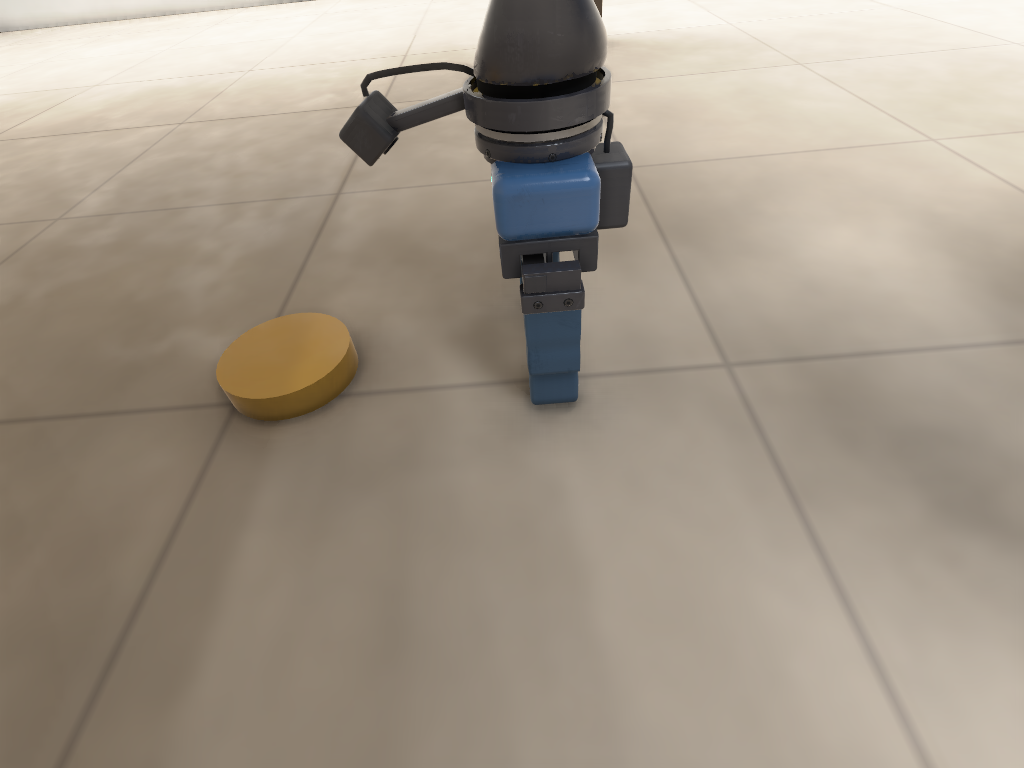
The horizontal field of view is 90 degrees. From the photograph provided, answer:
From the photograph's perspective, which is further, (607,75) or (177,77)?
(177,77)

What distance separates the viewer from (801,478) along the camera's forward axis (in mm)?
262

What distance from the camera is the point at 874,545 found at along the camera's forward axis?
23.4 cm

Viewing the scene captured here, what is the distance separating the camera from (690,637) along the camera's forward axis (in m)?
0.212

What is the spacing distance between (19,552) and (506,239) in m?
0.300

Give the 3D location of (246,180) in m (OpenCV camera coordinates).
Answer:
(-0.318, -0.244, 0.611)

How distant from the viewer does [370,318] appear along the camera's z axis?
0.391 meters

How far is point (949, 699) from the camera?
190 mm

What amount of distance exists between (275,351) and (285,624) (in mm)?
178

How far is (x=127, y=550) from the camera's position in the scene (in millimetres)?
262

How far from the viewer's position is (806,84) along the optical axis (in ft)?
2.310

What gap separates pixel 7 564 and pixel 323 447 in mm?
162

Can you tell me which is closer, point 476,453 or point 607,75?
point 607,75

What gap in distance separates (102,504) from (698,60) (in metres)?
0.967

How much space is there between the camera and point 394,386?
0.335 m

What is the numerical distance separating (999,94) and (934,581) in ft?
2.370

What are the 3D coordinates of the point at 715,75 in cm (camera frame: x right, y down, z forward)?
(30.5, -46.3, 76.6)

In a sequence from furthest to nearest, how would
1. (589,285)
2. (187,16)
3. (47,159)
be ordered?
(187,16) → (47,159) → (589,285)

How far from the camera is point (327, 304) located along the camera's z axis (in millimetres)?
409

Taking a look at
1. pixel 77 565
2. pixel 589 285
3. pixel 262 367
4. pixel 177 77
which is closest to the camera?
pixel 77 565

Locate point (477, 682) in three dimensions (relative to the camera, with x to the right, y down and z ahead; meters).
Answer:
(-0.014, 0.121, 0.206)

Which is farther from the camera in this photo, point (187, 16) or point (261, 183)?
point (187, 16)

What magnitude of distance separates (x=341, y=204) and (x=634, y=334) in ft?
1.186
